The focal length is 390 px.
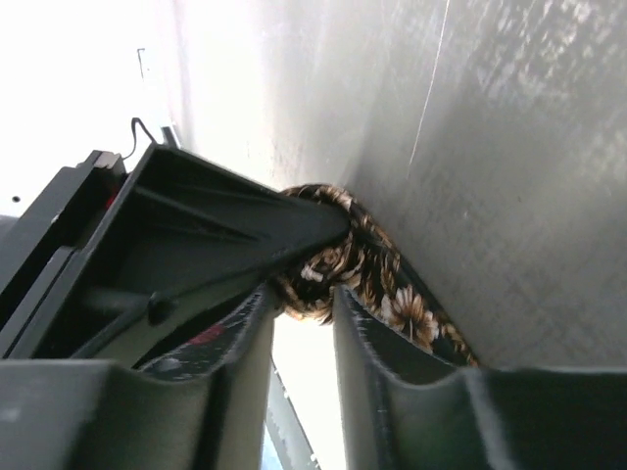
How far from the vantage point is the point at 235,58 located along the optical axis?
0.790 feet

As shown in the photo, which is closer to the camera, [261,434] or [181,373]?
[181,373]

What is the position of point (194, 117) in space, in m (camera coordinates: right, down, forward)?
(-0.123, -0.125, 0.396)

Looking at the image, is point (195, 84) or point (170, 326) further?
point (195, 84)

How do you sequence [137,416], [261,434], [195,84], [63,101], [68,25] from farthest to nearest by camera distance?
[63,101], [68,25], [195,84], [261,434], [137,416]

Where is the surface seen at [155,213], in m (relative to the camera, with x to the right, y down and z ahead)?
(-0.055, -0.008, 0.132)

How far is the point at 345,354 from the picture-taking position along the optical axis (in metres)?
0.097

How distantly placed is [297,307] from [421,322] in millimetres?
48

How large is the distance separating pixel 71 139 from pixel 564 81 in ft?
2.822

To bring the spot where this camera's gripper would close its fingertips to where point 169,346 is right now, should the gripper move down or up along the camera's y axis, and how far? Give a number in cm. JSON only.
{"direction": "down", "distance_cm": 1.9}

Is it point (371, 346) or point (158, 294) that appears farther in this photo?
point (158, 294)

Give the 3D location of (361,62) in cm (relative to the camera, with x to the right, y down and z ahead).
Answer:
(1.6, -6.0, 13.0)

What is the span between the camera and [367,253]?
144mm

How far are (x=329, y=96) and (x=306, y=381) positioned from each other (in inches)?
7.74

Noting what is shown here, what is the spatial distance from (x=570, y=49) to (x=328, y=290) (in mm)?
102

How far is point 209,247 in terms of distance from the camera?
0.430ft

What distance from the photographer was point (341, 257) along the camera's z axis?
0.147m

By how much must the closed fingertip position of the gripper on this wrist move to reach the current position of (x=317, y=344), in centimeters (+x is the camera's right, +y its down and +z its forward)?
(0.6, 4.4, 8.2)

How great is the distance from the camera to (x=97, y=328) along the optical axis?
0.104 metres

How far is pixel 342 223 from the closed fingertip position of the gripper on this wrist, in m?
0.030

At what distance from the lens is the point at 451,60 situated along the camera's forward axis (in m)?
0.097

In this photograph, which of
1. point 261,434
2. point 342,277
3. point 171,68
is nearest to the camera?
point 261,434

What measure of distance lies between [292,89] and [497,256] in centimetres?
12.5

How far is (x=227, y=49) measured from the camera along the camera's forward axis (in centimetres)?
25.0

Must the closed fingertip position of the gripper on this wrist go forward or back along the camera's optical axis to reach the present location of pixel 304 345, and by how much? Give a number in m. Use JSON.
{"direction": "forward", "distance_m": 0.105}

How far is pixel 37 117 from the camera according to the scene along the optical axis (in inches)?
26.87

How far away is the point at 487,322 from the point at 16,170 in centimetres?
89.9
